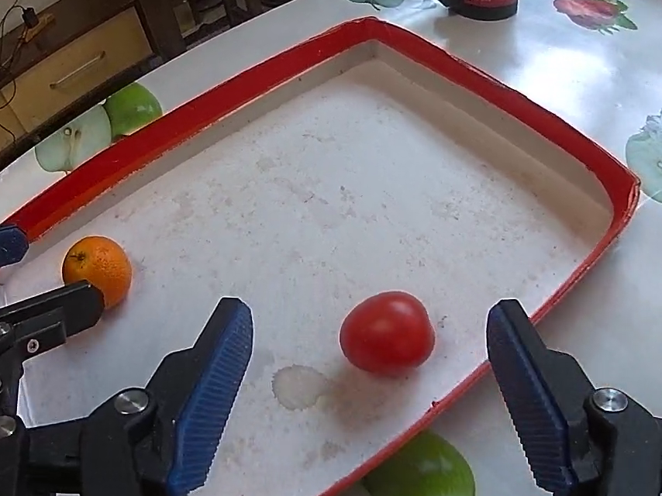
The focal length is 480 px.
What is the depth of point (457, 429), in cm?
16.1
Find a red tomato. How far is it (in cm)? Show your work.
Location: (387, 333)
Edges: (345, 357), (428, 314)
Size in pixels = √((428 - 345)² + (357 - 314)²) = 93 px
Actual size ≈ 3.4 cm
Distance from the camera = focal length × actual size / size in pixels = 480 × 3.4 / 93 = 17.5 cm
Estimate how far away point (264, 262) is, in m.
0.22
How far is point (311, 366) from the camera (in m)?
0.18
